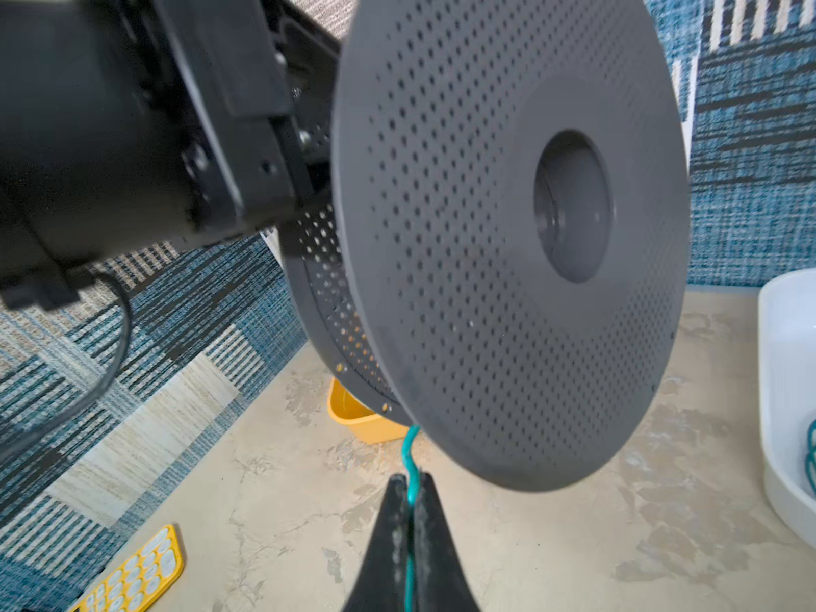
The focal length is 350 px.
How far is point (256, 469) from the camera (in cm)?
49.6
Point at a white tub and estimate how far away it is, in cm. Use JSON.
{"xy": [807, 379], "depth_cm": 31.9}
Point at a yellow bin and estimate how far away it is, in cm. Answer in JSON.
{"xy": [371, 428], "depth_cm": 41.1}
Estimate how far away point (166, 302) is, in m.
0.570
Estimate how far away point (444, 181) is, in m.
0.086
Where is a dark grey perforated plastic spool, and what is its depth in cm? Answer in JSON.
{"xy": [521, 351], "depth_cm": 10.1}
